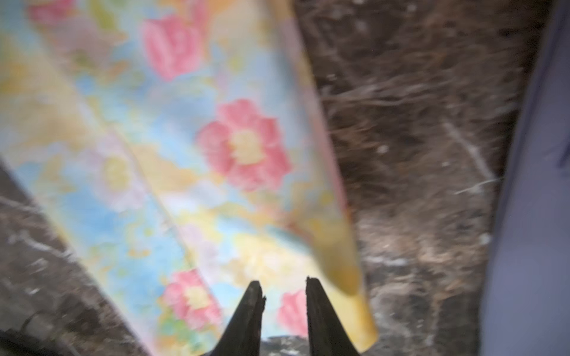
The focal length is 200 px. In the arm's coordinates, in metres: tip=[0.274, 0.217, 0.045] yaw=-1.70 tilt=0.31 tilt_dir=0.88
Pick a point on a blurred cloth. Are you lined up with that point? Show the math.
Blurred cloth: at (185, 154)
Going straight down, the gripper lands at: (295, 254)
Error right in the image: about -0.064 m
Error up in the image: about 0.054 m
Image right, in the arm's axes = (cos(yaw), sin(yaw)) = (cos(-1.70), sin(-1.70)) = (-0.129, -0.992)
Image up, in the arm's axes = (-sin(yaw), cos(yaw)) = (0.992, -0.129)
Move = error right * image right + error up * image up = -0.064 * (-0.129, -0.992) + 0.054 * (0.992, -0.129) = (0.062, 0.057) m
Goal = tip + move = (0.274, 0.217) + (0.062, 0.057) = (0.336, 0.274) m
Distance to move = sqrt(0.062^2 + 0.057^2) = 0.084 m
Lined up (within 0.02 m)? 0.084 >= 0.02, so no
